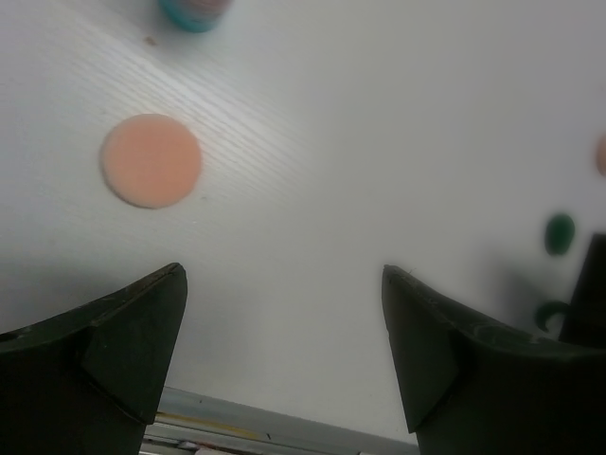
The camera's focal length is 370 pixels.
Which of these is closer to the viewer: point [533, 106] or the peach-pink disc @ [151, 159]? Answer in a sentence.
I'd say the peach-pink disc @ [151, 159].
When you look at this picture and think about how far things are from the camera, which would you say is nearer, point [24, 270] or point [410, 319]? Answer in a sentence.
Point [410, 319] sits closer.
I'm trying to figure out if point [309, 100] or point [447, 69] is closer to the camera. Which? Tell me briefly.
Going with point [309, 100].
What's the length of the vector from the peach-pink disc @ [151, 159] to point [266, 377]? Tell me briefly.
approx 18.8 cm
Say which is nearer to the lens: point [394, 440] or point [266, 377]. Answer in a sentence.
Point [266, 377] is in front.
